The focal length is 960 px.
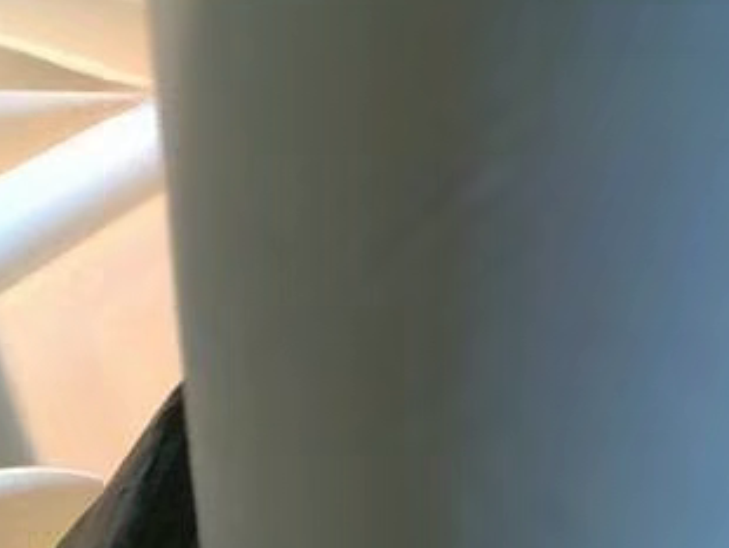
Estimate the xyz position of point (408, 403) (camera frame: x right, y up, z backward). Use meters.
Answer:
(0.002, -0.007, -0.051)

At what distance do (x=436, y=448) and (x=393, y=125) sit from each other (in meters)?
0.018

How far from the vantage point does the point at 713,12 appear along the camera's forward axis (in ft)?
0.135

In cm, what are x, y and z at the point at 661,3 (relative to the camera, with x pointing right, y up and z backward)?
(1.3, 1.2, -4.1)

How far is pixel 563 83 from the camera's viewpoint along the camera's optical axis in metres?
0.043

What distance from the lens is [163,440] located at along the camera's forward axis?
73mm

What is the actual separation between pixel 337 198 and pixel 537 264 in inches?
0.42

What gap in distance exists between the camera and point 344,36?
0.150 feet

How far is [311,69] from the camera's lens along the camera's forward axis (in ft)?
0.155

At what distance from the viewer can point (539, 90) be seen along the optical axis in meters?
0.043

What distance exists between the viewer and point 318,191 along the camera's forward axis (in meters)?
0.049

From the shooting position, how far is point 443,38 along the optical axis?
0.144ft

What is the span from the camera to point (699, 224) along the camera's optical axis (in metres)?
0.044

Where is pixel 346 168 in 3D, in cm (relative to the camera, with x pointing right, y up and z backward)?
(-0.1, 0.5, -4.8)
